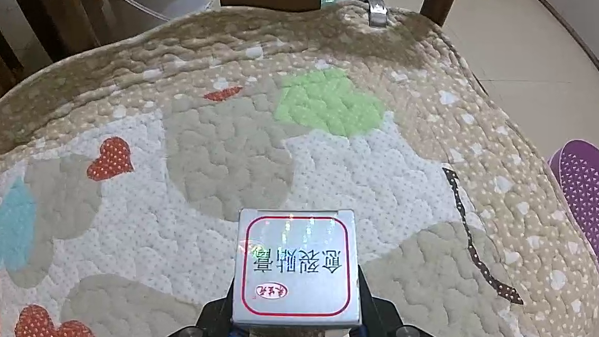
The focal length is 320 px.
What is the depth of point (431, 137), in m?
0.245
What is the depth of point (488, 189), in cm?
22.9
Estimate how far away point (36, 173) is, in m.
0.216
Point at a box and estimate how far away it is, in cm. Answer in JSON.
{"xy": [297, 264], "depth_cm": 8.7}
